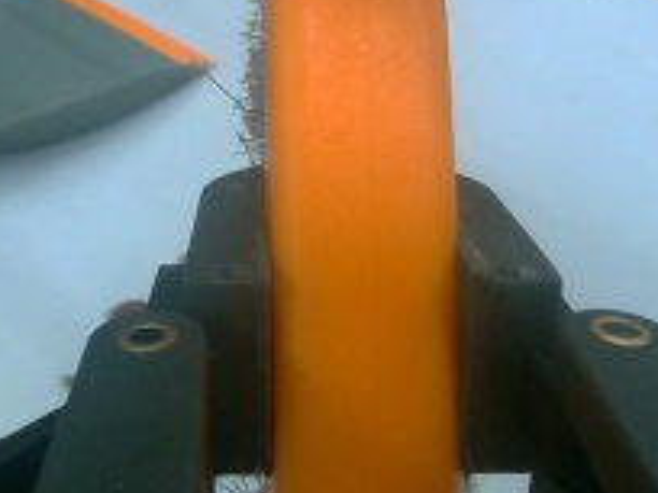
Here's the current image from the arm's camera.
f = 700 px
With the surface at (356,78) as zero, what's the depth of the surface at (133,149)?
9.8 inches
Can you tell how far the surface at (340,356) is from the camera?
3.1 inches
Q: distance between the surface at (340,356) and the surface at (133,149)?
10.6 inches
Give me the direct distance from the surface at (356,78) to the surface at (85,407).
1.7 inches
